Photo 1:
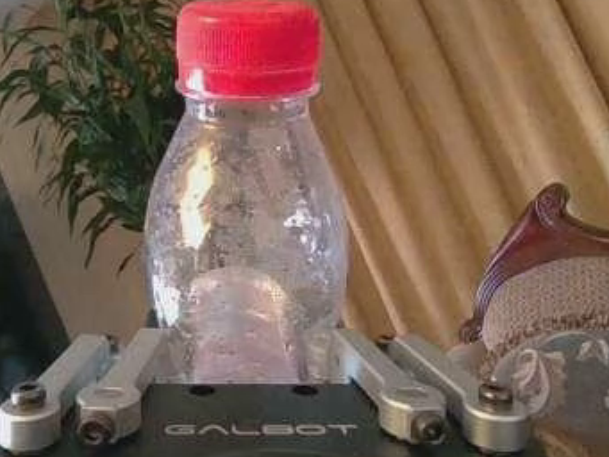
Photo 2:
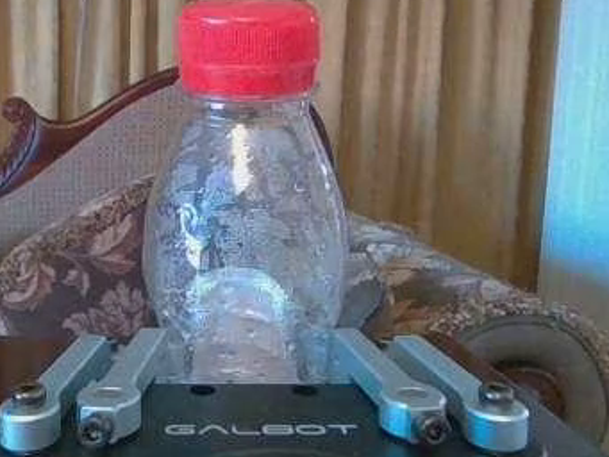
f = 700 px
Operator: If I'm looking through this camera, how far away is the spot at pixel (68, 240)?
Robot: roughly 4.8 feet
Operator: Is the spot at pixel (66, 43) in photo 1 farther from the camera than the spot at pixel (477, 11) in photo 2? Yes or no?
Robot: no
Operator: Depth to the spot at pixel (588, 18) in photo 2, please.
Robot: roughly 6.5 feet
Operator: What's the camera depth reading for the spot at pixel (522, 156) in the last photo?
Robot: roughly 8.5 feet
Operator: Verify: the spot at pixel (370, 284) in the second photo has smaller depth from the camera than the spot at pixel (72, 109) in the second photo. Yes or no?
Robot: yes
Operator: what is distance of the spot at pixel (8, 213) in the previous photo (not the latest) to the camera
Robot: roughly 7.6 feet
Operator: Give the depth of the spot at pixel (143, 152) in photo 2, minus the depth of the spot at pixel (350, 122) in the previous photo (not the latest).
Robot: -2.8 feet
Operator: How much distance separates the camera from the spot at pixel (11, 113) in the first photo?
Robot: roughly 8.8 feet
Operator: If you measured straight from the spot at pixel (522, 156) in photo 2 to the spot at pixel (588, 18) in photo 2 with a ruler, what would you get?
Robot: roughly 2.2 feet
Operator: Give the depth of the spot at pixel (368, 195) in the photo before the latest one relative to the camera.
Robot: roughly 8.4 feet
